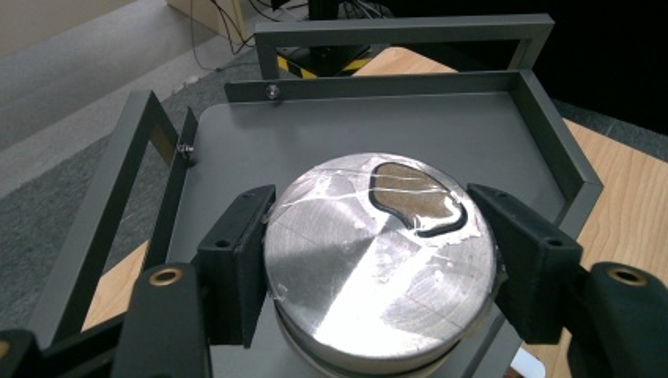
* **lens-to-spot at <251, 279> distance:** 7.7 centimetres
* **the spot at <331, 237> depth:** 8.1 centimetres
* **3D dist the silver lid near <382, 263> to the spot at <303, 271>:** 1.8 centimetres
